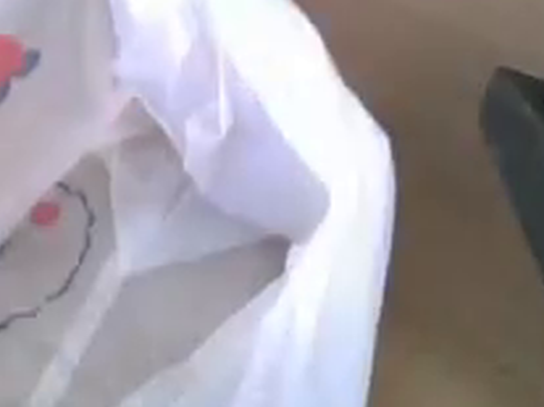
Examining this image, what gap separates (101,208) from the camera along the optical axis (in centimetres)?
32.7

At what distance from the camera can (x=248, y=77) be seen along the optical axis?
0.277 m

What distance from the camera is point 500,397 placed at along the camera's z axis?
1.008ft

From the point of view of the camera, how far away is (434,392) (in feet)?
1.002

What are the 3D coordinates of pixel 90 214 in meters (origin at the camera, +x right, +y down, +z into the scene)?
(-0.070, 0.004, 0.326)

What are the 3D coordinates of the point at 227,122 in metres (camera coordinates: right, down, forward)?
(-0.016, -0.027, 0.288)

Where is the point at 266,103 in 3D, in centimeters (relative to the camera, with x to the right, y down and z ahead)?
(-0.3, -3.2, 27.8)

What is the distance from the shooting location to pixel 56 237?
31.9cm

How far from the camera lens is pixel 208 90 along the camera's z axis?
0.935 feet

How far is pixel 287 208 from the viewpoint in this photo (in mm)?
299

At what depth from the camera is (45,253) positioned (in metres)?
0.314

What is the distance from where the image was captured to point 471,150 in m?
0.387
